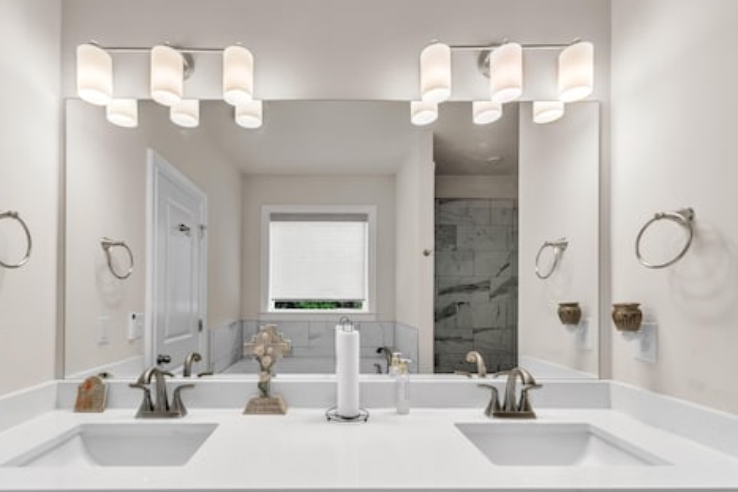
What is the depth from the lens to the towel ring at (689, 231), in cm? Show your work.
Opposite edges: (635, 237), (695, 237)
Physical size across the line of sight: about 16.4 cm
Size in the image = 695 - 635 = 60 px
Focal length: about 480 px
Depth = focal length * physical size / size in the image = 480 * 16.4 / 60 = 131.2 cm
